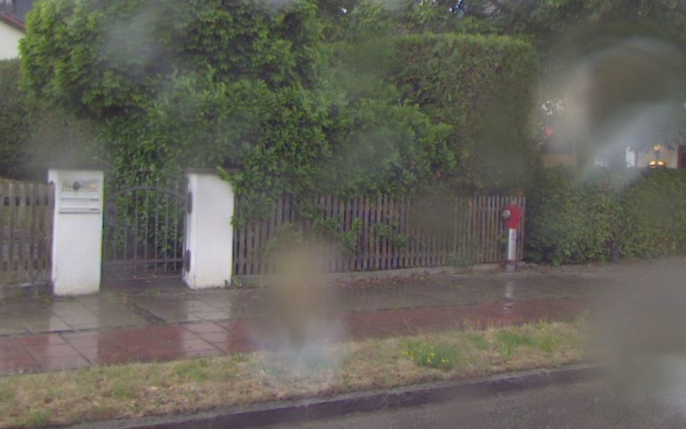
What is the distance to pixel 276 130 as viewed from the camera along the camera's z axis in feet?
31.2

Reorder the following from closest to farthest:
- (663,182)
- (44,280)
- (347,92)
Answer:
(44,280)
(347,92)
(663,182)

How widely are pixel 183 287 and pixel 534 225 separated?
661 centimetres

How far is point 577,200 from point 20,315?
8.88 m

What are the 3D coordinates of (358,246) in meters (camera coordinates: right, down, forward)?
(0.20, 0.41, 10.67)

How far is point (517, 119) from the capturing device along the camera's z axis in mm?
12277

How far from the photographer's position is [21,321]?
7842 mm

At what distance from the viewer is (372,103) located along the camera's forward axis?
10.6 meters

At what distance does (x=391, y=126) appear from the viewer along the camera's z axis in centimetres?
1060

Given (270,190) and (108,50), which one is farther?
(270,190)

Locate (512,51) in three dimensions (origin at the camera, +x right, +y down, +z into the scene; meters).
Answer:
(2.46, -2.29, 11.68)

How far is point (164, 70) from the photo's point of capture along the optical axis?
9.08 metres

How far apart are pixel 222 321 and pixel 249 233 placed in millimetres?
1061

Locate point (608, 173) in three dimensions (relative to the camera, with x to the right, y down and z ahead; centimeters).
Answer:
(454, -68, 1379)

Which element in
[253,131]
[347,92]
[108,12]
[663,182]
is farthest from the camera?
[663,182]

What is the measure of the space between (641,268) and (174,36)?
26.7 feet

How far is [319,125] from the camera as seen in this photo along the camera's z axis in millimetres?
10192

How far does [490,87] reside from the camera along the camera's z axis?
11.5m

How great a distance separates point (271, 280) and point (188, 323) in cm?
117

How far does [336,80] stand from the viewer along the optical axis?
11.4 meters

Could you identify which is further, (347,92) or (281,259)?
(347,92)

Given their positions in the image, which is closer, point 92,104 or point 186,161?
point 186,161

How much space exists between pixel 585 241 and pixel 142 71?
319 inches
